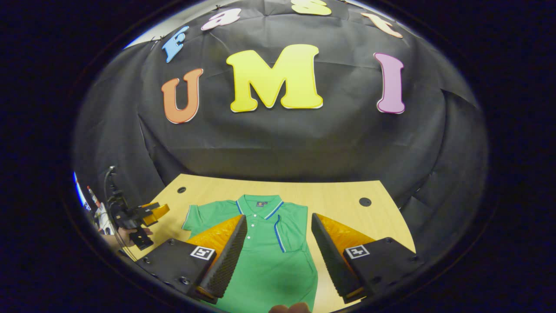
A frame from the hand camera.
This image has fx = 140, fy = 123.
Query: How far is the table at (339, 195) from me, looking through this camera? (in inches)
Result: I'd say 20 in.
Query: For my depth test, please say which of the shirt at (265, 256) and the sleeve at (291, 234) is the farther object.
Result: The sleeve, by depth.
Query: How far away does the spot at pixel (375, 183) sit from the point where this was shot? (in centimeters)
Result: The spot at pixel (375, 183) sits about 54 cm away.
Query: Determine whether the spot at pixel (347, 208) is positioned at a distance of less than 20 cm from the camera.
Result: nope
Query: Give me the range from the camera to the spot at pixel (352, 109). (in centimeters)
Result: The depth is 44 cm.
